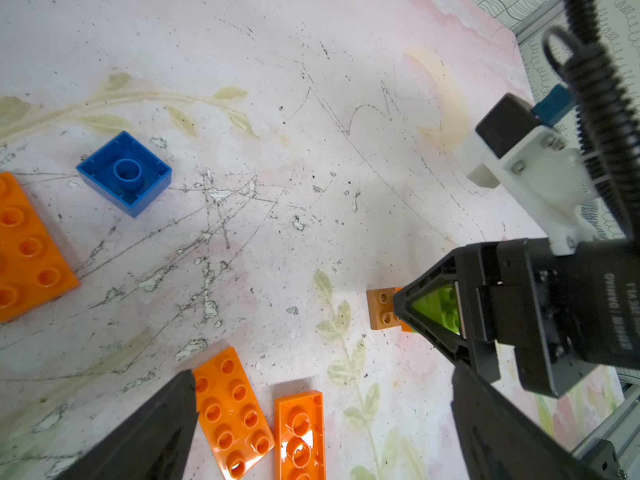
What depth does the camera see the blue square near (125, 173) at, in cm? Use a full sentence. The estimated depth of the blue square near (125, 173) from the camera is 16 cm.
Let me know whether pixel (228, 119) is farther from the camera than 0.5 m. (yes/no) no
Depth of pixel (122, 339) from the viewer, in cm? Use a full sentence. From the viewpoint of this photo, pixel (122, 339) is 15 cm away.
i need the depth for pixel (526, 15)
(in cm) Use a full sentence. The camera is separated from pixel (526, 15) by 59 cm.
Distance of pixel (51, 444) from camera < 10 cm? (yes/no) no
